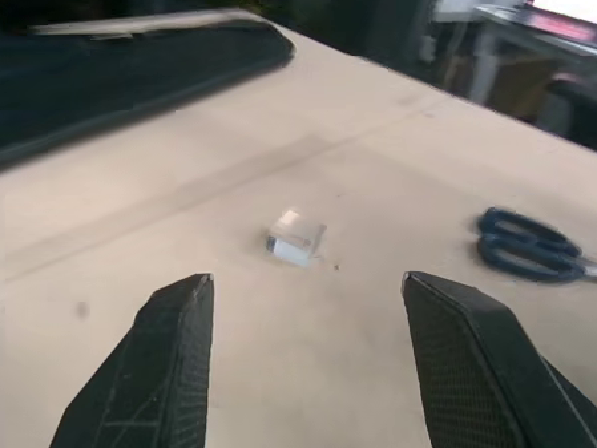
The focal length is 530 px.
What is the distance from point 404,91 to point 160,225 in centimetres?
43.4

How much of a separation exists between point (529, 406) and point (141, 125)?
1.460 feet

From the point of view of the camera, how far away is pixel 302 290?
314mm

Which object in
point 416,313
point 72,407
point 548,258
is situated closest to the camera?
point 72,407

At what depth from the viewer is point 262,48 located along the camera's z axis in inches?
25.24

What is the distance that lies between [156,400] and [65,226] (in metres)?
0.294

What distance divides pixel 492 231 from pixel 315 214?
0.134m

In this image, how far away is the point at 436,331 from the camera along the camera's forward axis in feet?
0.280

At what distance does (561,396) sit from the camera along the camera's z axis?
64mm

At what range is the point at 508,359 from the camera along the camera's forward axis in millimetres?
69

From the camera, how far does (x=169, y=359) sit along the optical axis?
0.222 ft

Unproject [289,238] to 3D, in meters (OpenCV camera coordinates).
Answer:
(-0.006, 0.010, 0.335)

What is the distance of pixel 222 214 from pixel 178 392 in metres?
0.305

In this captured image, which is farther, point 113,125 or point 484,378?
point 113,125

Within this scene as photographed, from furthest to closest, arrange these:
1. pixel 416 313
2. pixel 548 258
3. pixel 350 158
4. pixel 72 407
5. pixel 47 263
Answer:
pixel 350 158
pixel 548 258
pixel 47 263
pixel 416 313
pixel 72 407

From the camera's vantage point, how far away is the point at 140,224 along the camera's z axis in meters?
0.341

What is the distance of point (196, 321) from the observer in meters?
0.083

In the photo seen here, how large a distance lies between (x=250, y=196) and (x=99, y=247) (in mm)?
124

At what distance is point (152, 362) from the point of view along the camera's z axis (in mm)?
68

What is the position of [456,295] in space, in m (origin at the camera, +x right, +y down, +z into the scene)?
(0.025, 0.012, 0.086)

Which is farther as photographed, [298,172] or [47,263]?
[298,172]

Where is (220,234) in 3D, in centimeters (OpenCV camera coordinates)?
(-5.2, 0.7, 34.7)

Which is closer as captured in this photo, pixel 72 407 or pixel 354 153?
pixel 72 407
